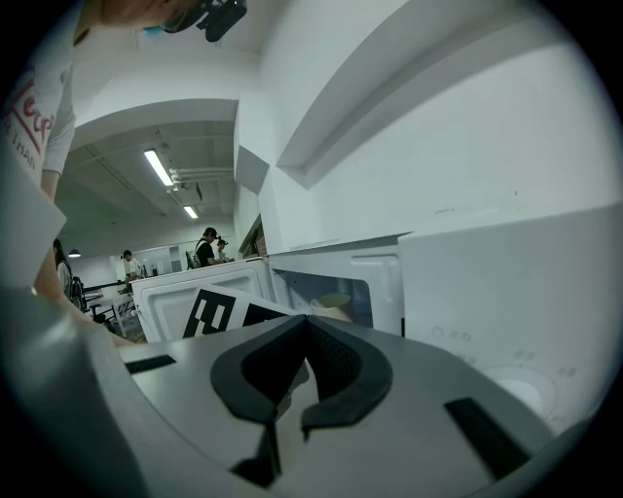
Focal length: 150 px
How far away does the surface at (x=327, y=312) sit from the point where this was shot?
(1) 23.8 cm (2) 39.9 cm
1

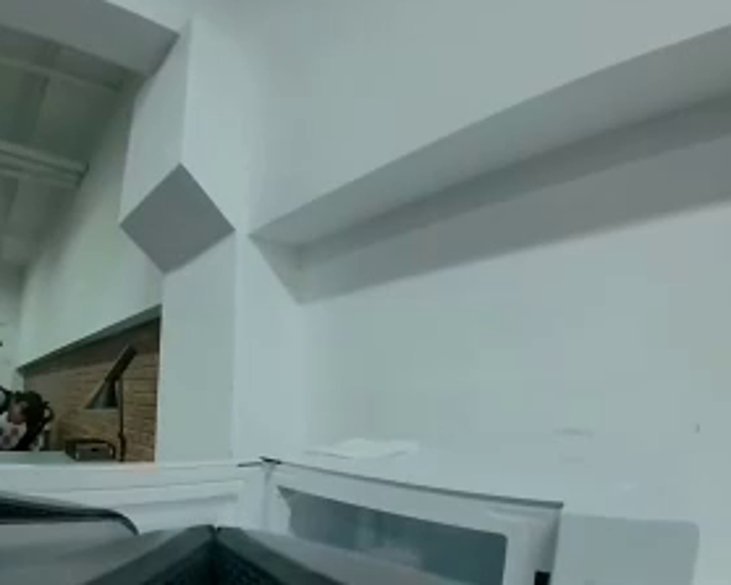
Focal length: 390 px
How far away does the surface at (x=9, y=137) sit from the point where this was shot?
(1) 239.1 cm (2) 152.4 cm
1

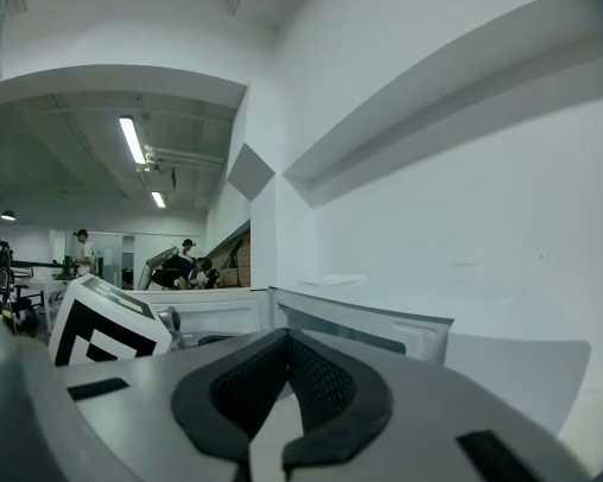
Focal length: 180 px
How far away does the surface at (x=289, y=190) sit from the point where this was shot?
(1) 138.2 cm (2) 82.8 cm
2

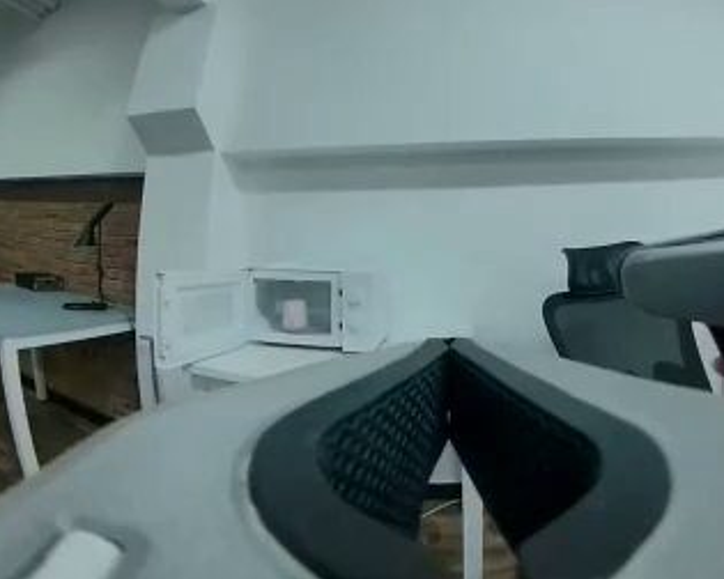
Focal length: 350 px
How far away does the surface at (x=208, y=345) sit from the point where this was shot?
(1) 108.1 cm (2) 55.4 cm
1

